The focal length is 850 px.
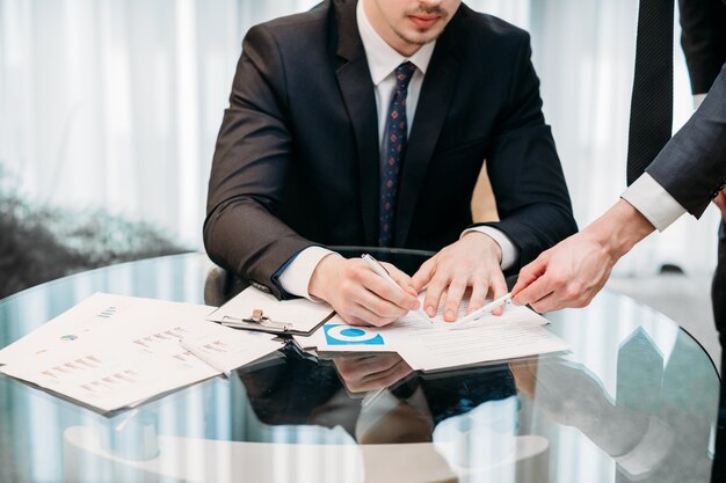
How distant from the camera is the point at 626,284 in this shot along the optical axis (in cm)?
434

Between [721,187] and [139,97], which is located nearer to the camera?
[721,187]

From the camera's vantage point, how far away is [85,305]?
4.99ft

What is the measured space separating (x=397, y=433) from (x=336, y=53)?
1.18m

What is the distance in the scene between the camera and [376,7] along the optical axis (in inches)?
78.4

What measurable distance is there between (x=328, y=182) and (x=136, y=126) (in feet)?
7.81

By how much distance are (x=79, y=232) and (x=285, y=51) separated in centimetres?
256

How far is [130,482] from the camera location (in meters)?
0.97

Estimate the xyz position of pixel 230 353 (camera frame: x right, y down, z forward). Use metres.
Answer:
(-0.20, 0.17, 1.29)

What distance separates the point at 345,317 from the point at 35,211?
10.4 feet

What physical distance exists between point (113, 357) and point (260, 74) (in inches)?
37.8

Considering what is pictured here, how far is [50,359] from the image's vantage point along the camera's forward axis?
1256 millimetres

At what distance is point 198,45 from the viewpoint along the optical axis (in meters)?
4.10

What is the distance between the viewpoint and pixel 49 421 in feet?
3.57

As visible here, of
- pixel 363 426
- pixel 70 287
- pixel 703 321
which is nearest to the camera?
pixel 363 426

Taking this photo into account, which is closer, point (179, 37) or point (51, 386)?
point (51, 386)

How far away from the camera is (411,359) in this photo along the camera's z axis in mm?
1268

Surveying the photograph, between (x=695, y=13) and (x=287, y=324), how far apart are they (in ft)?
3.68

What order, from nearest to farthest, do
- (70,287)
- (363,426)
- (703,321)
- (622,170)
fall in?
1. (363,426)
2. (70,287)
3. (703,321)
4. (622,170)

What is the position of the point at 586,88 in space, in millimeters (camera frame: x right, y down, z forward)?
(1120, -768, 4281)

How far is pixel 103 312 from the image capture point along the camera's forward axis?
1.48 meters

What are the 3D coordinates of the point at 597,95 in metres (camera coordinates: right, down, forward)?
(1.18, -0.73, 4.28)

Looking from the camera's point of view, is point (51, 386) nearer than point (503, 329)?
Yes
